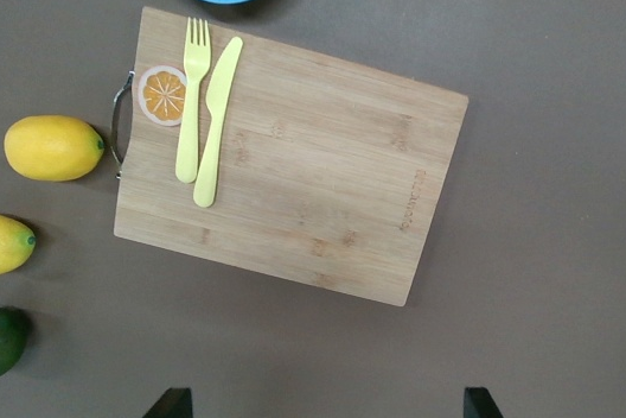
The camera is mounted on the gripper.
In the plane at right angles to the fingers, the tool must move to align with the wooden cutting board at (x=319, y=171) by 3.0 centimeters to the left and 8.8 centimeters up.
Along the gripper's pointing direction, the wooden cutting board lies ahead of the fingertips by 32.1 centimeters.
